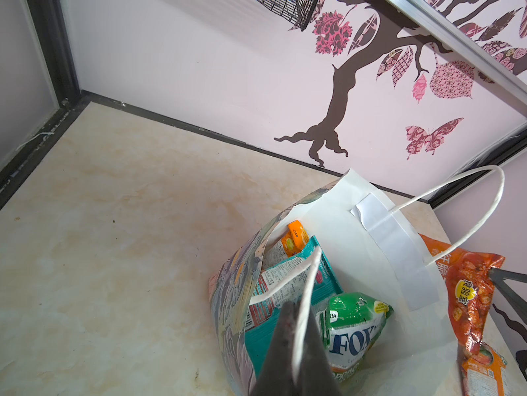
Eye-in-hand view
To approach the green packet at (353, 329) from its side facing away from the gripper, should you come in from the left or right, in the camera's view?
right
To centre the green packet at (353, 329) by trimming the frame, which side should I trim, right or left?
left
Turn the image upside down: which of the small orange packet at (295, 236) or the green packet at (353, 329) would now appear lower?
the small orange packet
